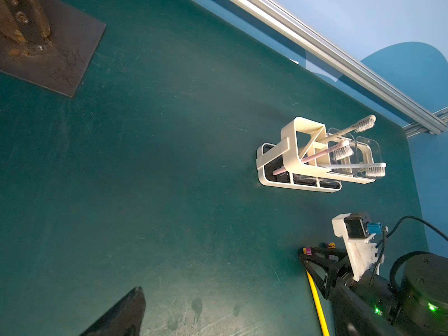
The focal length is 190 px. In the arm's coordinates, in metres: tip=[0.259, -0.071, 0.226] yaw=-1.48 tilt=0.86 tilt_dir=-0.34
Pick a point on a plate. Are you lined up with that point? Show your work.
Plate: pixel (39, 43)
Going straight down, the gripper lands at: (174, 259)
Gap right in the picture ~ -0.205 m
Gap up in the picture ~ 0.270 m
Picture right, in the arm's axes = (cos(yaw), sin(yaw)) = (cos(-1.48), sin(-1.48)) = (0.091, -0.996)
Picture up, in the arm's axes = (-sin(yaw), cos(yaw)) = (0.996, 0.091)
Move = gap right * picture right + gap up * picture up = -0.205 * (0.091, -0.996) + 0.270 * (0.996, 0.091) = (0.250, 0.229) m
New position = tip + move = (0.259, -0.071) + (0.250, 0.229) = (0.509, 0.158) m
Length of the move = sqrt(0.250**2 + 0.229**2) = 0.339 m
Lined up (within 0.02 m)? 0.339 >= 0.02, so no
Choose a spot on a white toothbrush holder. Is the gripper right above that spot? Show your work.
White toothbrush holder: pixel (290, 139)
Going straight down, the gripper lands at: (174, 259)
Gap right in the picture ~ 0.144 m
Gap up in the picture ~ 0.167 m
Picture right, in the arm's axes = (cos(yaw), sin(yaw)) = (cos(-1.48), sin(-1.48)) = (0.091, -0.996)
Picture up, in the arm's axes = (-sin(yaw), cos(yaw)) = (0.996, 0.091)
Move = gap right * picture right + gap up * picture up = 0.144 * (0.091, -0.996) + 0.167 * (0.996, 0.091) = (0.179, -0.128) m
New position = tip + move = (0.259, -0.071) + (0.179, -0.128) = (0.438, -0.199) m
Length of the move = sqrt(0.179**2 + (-0.128)**2) = 0.220 m
Lined up (within 0.02 m)? 0.220 >= 0.02, so no
